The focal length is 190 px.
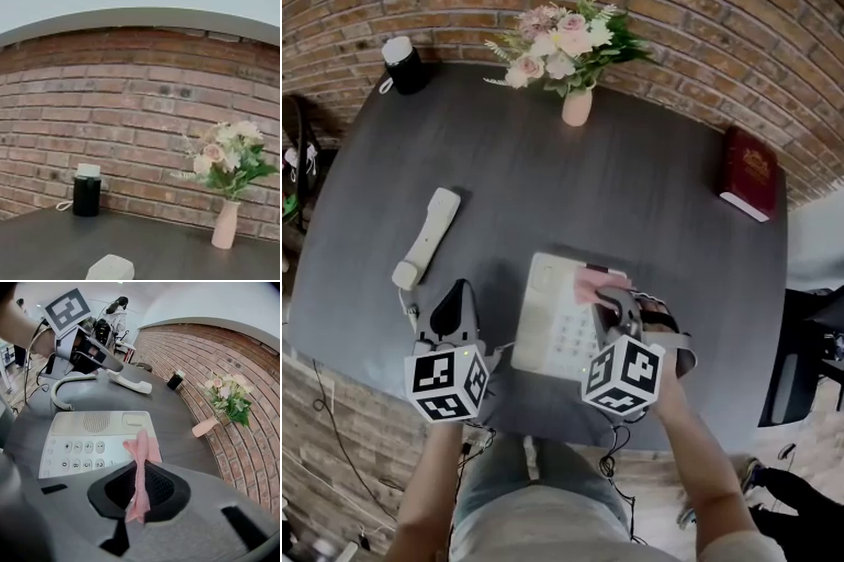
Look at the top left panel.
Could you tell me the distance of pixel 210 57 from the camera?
0.655m

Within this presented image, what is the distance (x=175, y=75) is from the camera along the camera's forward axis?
679 mm

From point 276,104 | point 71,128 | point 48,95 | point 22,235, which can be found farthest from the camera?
point 48,95

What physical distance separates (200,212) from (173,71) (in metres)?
0.497

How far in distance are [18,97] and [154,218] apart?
0.811 meters

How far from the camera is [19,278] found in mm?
224

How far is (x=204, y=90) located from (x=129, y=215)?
497mm

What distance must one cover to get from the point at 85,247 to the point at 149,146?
395 mm

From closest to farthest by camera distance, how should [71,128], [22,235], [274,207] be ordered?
1. [22,235]
2. [274,207]
3. [71,128]

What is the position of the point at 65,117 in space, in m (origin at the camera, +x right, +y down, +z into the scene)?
(-0.291, -0.097, 0.780)

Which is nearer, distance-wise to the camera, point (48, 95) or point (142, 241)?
point (142, 241)

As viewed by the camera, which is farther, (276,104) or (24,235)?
(276,104)

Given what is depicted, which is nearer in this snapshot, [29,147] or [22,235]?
[22,235]

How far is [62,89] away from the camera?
0.805 metres

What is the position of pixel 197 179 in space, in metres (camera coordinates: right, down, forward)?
(0.120, 0.080, 0.386)

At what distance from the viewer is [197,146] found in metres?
0.618

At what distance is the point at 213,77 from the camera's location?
0.641m

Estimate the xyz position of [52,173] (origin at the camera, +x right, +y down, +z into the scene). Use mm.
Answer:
(-353, 116, 761)

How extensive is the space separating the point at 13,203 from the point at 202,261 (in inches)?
34.29

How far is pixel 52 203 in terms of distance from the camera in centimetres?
74.3

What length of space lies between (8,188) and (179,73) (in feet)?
2.861

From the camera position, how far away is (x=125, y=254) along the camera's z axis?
34.2cm

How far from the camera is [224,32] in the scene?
0.609 metres
